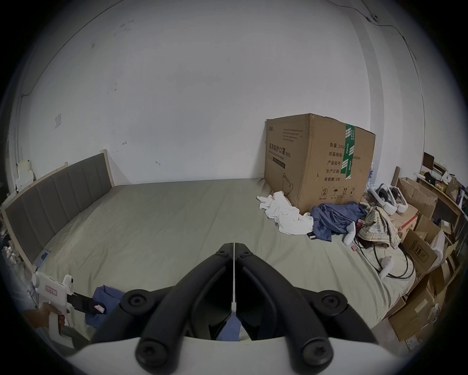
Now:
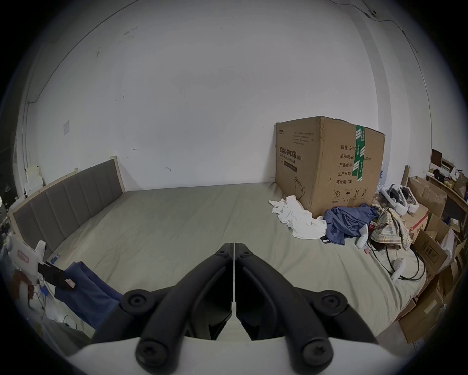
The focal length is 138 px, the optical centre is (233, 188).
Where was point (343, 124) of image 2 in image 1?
[333, 122]
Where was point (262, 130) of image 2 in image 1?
[252, 126]
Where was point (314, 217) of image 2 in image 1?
[301, 213]
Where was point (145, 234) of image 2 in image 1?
[133, 229]
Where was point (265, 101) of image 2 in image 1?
[257, 98]
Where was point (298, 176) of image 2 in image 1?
[286, 173]
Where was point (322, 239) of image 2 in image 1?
[308, 235]
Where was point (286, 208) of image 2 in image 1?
[273, 204]
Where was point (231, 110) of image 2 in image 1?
[222, 106]
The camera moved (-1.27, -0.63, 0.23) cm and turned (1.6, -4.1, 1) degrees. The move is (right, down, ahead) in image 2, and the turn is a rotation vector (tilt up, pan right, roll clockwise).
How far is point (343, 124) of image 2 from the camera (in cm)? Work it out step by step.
In image 1: (333, 122)
Lens distortion: too large to triangulate
Estimated depth: about 43.8 cm
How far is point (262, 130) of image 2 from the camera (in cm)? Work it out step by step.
In image 1: (252, 126)
Lens distortion: small
Without the rotation = (252, 126) rotated by (-1.6, 4.1, -1) degrees = (261, 129)
Shift in x = 261 - 262 = -1 px, too small to triangulate
Estimated depth: about 103.3 cm
